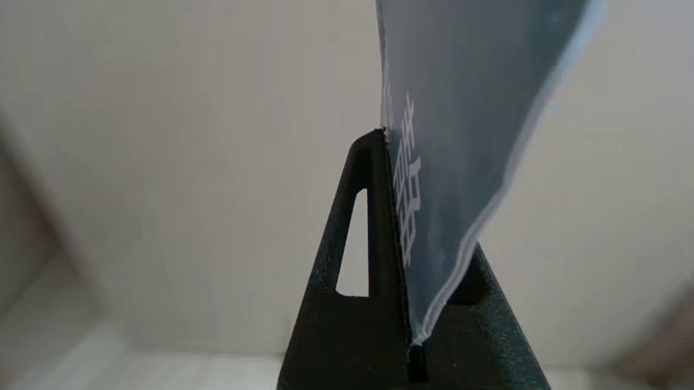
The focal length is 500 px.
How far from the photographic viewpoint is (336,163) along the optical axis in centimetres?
54.9

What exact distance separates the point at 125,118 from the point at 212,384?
0.608 meters

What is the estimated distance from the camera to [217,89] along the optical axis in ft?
1.581

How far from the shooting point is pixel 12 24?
1.431ft

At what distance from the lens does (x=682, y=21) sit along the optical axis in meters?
0.414

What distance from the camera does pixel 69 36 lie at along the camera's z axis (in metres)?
0.444

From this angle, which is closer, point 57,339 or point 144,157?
point 144,157

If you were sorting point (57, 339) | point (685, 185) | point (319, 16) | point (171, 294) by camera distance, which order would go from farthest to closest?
point (57, 339), point (171, 294), point (685, 185), point (319, 16)

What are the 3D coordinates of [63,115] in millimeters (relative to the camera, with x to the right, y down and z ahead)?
(-300, -84, 513)

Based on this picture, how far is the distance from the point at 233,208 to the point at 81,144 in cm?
18.5

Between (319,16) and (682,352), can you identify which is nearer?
(319,16)

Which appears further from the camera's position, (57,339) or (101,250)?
(57,339)

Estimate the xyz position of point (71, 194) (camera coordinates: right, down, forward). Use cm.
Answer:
(-34.1, -0.1, 60.5)

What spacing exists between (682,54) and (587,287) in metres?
0.381

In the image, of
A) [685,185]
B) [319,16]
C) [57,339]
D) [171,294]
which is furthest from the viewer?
[57,339]

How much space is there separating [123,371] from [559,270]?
812 mm

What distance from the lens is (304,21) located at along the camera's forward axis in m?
0.427

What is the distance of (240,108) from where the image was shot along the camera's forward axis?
0.498m

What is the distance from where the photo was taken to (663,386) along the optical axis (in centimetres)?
88.0

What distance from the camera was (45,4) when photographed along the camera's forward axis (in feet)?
1.384

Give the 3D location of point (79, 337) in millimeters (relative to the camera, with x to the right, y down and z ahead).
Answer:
(-548, 290, 1008)

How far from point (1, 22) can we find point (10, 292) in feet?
2.601

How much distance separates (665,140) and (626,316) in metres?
0.370
